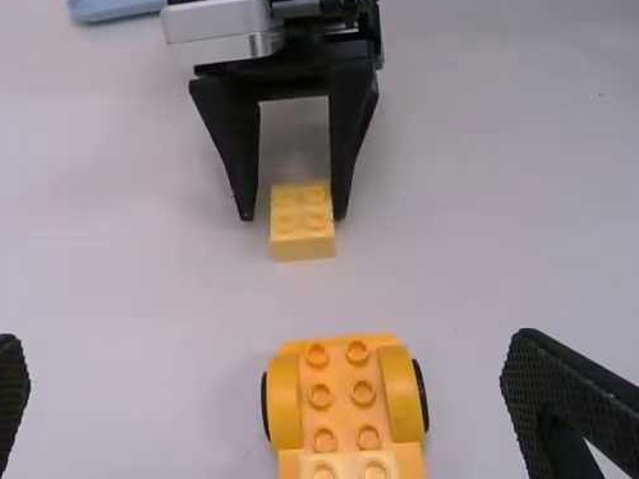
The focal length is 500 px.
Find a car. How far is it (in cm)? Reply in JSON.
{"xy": [343, 405], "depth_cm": 18.8}
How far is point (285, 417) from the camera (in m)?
0.183
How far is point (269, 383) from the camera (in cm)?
18.9
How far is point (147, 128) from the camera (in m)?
0.354
